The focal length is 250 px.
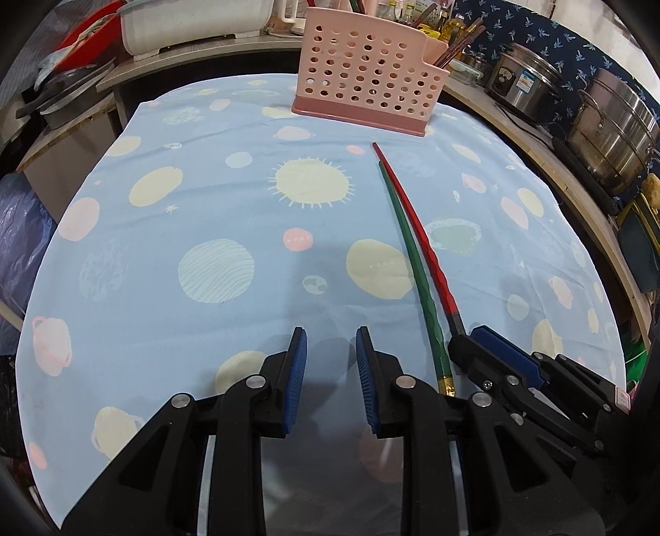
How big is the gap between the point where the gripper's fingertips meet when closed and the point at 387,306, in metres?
0.040

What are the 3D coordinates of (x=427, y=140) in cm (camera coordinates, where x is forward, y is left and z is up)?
(29.7, -13.1, 17.4)

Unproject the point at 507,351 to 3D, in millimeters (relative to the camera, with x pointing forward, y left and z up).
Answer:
(116, -103, -48)

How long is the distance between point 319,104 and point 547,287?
0.331 m

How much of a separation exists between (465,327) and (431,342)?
0.101ft

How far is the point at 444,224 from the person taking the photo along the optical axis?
20.0 centimetres

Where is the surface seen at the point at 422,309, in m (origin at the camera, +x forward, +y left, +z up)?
(0.151, -0.057, -0.026)

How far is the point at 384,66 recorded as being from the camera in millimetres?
219

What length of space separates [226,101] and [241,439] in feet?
1.229

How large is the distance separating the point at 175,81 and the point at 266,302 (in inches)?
23.55

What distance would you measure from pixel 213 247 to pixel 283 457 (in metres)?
0.128

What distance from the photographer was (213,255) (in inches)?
5.79

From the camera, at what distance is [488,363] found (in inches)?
4.26

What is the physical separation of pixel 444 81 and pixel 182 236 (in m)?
0.334

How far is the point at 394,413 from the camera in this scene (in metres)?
0.068

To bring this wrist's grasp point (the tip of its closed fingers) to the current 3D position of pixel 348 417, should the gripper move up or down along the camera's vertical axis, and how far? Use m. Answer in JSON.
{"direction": "down", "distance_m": 0.039}

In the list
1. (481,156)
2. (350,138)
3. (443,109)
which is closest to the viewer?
(350,138)

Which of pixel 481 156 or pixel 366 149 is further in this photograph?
pixel 481 156

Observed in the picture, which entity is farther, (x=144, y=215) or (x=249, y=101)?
(x=249, y=101)

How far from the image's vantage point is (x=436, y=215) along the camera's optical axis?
0.204 m

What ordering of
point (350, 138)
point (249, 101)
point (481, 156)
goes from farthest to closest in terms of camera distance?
point (481, 156) > point (249, 101) > point (350, 138)

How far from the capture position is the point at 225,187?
7.11 inches

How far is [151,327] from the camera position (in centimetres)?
11.5

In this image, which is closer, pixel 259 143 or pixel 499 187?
pixel 259 143

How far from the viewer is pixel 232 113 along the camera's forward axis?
254 mm

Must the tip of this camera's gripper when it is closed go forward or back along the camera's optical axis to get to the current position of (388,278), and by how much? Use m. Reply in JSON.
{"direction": "forward", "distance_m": 0.029}

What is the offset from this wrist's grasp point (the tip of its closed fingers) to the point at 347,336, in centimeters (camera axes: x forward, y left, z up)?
(0.4, -0.9, -0.3)
